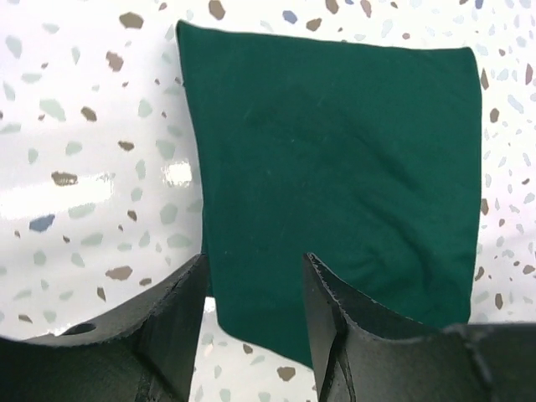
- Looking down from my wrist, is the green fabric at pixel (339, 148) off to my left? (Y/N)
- N
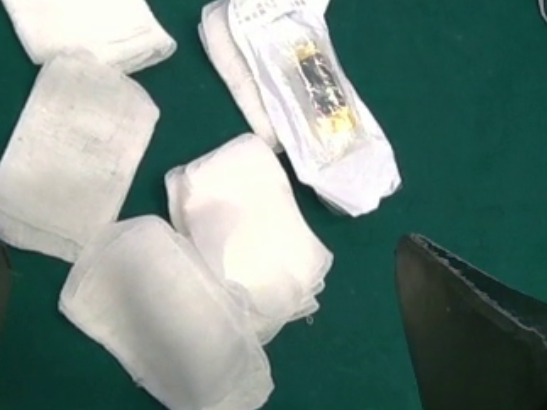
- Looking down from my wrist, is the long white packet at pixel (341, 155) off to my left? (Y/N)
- N
